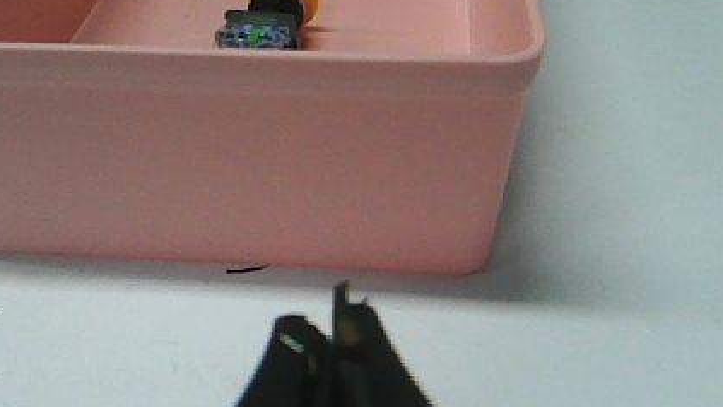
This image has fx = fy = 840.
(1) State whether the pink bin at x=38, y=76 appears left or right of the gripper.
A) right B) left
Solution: B) left
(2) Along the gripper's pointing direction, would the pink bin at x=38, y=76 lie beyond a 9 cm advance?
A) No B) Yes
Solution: B) Yes
